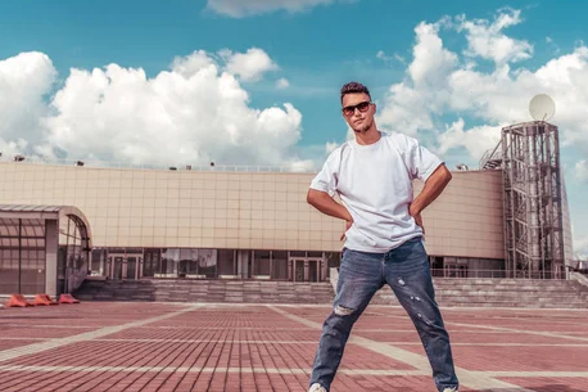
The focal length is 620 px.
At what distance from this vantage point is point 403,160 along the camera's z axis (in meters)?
3.80

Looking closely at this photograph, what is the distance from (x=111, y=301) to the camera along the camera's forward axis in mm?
28979

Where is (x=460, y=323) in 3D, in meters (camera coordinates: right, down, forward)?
(4.10, 3.13, 15.58)

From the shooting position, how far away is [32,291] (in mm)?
26520

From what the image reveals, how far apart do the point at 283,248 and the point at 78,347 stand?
45568mm

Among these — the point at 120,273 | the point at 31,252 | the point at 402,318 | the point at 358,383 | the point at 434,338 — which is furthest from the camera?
the point at 120,273

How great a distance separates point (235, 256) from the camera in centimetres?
5343

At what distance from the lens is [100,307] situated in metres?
21.7

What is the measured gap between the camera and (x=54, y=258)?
1035 inches

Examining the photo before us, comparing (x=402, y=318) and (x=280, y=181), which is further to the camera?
(x=280, y=181)

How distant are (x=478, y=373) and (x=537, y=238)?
49664 millimetres

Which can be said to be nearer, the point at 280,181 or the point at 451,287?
the point at 451,287

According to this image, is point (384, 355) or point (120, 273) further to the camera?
point (120, 273)

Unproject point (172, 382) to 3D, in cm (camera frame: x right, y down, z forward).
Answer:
(-97, 149, 501)

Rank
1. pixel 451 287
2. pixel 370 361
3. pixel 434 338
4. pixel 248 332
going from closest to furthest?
pixel 434 338 < pixel 370 361 < pixel 248 332 < pixel 451 287

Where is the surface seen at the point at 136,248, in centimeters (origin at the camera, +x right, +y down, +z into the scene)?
(-1332, 446, 5281)

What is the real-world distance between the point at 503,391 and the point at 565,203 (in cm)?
7118

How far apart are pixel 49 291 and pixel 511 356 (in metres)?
22.5

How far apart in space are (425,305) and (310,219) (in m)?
49.9

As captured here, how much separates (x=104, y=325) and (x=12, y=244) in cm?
1772

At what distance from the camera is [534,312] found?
77.8 ft

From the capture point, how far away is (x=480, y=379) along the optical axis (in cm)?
551

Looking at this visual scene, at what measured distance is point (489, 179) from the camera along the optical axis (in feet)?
188
